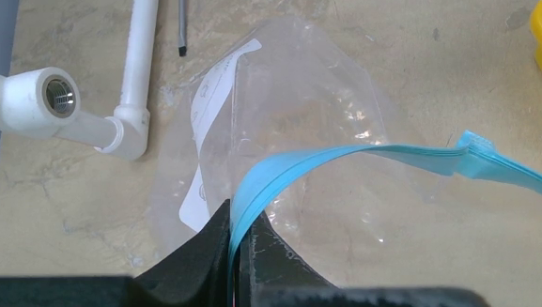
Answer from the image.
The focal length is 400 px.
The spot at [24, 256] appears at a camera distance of 41.6 cm.
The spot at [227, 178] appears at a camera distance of 35.8 cm.
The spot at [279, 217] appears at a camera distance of 33.9 cm.
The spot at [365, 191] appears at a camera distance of 32.5 cm.
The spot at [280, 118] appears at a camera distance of 35.6 cm.
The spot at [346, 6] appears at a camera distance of 36.0 cm.
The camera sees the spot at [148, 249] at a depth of 37.4 cm.
